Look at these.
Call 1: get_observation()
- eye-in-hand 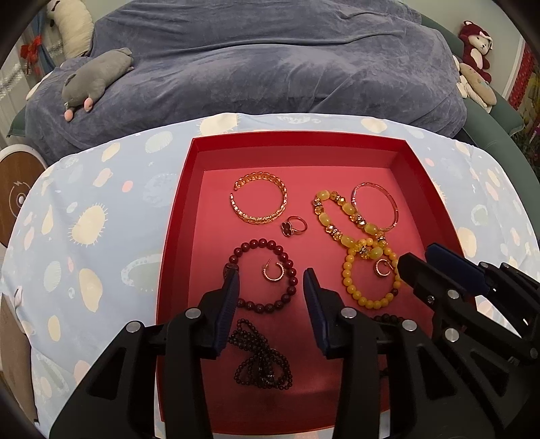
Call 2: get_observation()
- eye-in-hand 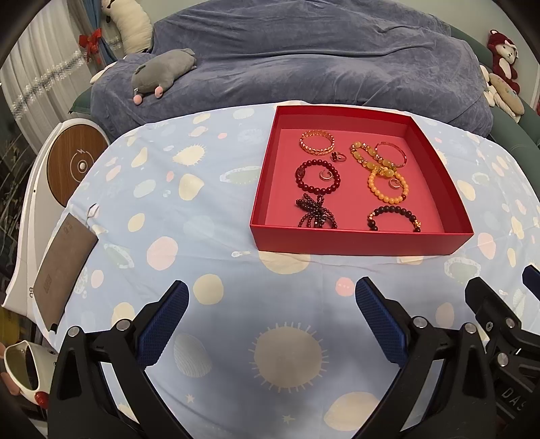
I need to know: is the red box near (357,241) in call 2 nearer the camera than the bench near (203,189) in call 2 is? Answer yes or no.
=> Yes
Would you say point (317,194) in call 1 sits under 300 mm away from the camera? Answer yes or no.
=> Yes
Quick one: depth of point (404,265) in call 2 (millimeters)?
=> It's about 187 mm away.
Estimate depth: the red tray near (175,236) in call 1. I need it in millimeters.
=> It's 145 mm away.
